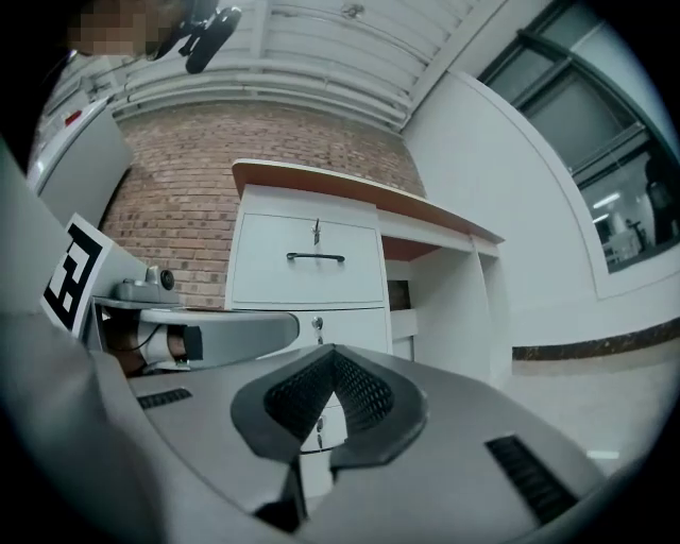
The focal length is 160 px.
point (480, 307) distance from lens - 51.8 cm
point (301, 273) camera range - 30.2 cm
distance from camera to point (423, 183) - 152.0 cm
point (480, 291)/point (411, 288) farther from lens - point (411, 288)
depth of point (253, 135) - 100.4 cm
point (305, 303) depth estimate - 29.1 cm
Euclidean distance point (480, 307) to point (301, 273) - 71.0 cm
